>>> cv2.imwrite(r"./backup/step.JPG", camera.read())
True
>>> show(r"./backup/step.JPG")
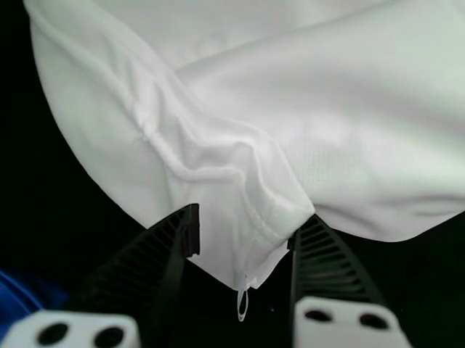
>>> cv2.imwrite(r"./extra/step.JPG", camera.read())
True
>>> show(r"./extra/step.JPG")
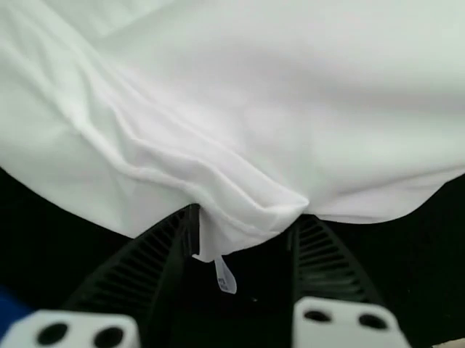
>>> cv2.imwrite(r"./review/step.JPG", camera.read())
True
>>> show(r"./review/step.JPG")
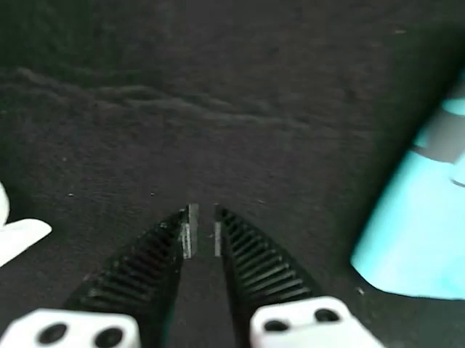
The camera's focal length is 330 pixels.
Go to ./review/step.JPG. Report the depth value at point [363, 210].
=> That's 7.2 in.
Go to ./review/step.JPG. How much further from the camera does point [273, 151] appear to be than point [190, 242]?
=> by 1.6 in
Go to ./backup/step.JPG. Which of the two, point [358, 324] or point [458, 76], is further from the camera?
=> Farther: point [458, 76]
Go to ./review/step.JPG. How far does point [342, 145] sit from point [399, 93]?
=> The distance is about 1.3 in.
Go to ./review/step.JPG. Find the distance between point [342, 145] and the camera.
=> 6.5 in or so.
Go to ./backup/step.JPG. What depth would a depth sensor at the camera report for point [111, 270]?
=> Roughly 3.8 in from the viewpoint.
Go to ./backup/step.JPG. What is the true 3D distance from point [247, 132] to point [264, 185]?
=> I'd say 0.9 in.
